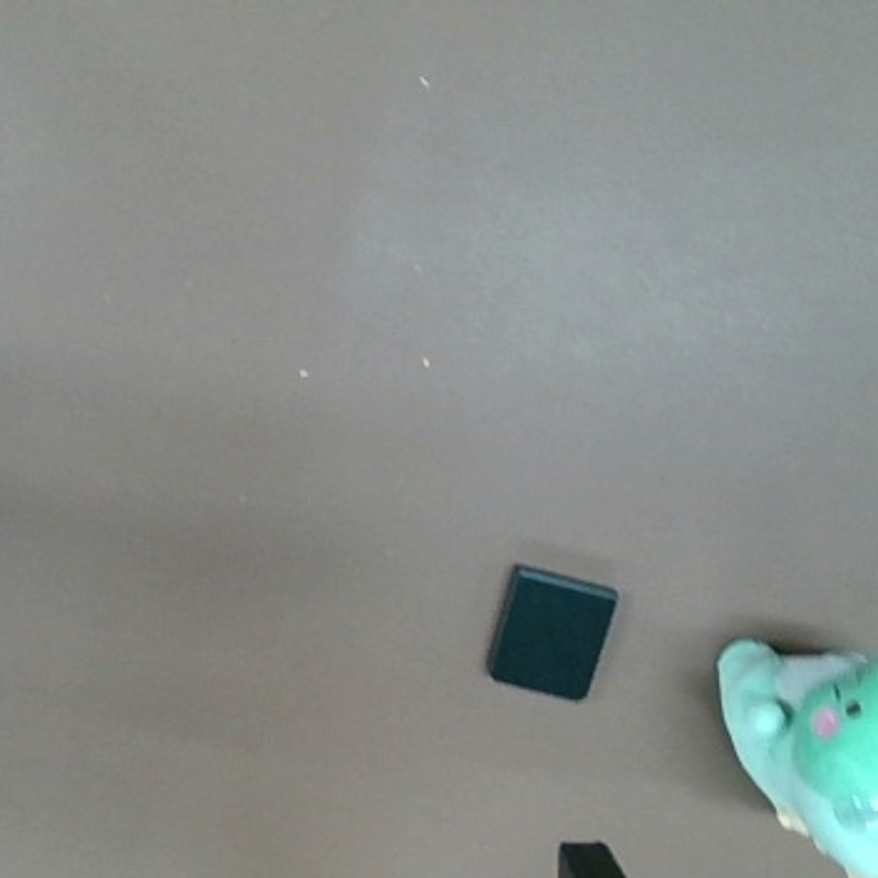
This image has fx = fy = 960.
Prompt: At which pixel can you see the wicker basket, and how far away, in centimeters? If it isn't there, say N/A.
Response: N/A

Prompt: Locate the plush with one point. If it isn't there, say N/A.
Response: (x=869, y=770)

